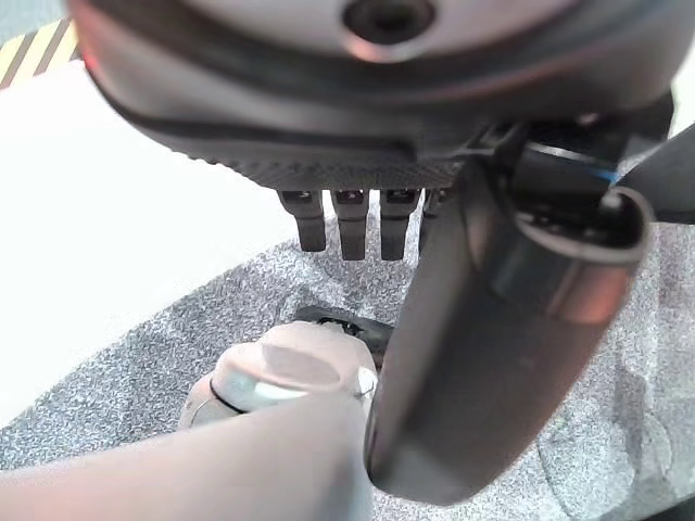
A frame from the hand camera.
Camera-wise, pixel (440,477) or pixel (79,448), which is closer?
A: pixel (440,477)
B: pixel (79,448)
A

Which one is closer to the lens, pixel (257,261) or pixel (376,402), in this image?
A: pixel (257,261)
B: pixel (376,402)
B

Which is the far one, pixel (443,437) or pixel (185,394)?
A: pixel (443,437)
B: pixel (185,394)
B

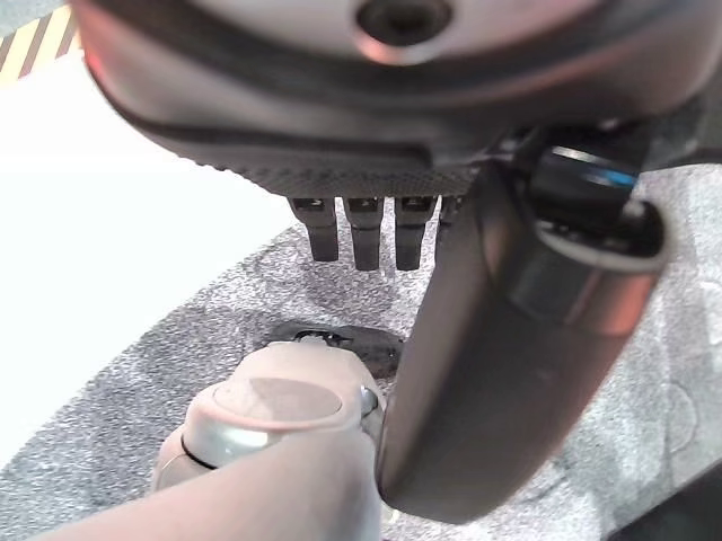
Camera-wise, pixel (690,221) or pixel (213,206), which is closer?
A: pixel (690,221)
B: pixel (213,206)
B

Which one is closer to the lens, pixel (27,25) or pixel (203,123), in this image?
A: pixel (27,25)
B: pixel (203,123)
B

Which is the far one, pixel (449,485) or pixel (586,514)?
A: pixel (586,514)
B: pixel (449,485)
A

